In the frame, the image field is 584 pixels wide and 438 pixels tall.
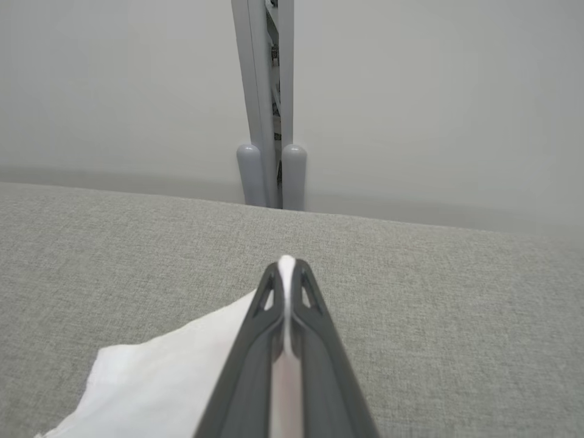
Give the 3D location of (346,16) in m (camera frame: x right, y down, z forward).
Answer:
(0.056, -0.211, 0.311)

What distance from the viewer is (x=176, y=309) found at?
0.18m

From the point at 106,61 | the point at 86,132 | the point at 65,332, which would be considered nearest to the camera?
the point at 65,332

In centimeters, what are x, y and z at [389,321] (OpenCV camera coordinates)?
(6.0, 6.4, 18.8)

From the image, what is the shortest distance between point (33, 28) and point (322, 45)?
36.0 cm

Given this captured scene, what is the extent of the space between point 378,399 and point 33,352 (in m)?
0.19

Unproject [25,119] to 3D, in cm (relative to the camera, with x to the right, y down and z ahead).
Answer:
(-42.1, -15.7, 44.8)

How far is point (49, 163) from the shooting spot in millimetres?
500

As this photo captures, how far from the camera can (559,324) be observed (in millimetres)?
193

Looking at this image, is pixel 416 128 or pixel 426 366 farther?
pixel 416 128

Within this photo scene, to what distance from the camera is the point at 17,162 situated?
1.672ft

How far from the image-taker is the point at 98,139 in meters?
0.45

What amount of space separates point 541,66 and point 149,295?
0.44m

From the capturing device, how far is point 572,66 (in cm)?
31.7

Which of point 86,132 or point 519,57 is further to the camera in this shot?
point 86,132

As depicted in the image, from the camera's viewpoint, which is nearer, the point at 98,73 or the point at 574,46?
the point at 574,46

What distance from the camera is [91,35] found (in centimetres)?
35.3

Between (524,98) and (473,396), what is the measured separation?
0.34m

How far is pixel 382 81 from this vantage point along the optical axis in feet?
1.15

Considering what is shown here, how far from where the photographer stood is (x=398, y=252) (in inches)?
8.72

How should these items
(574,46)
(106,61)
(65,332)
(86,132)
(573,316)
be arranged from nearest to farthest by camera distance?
(65,332) < (573,316) < (574,46) < (106,61) < (86,132)

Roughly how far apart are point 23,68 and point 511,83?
0.62 m
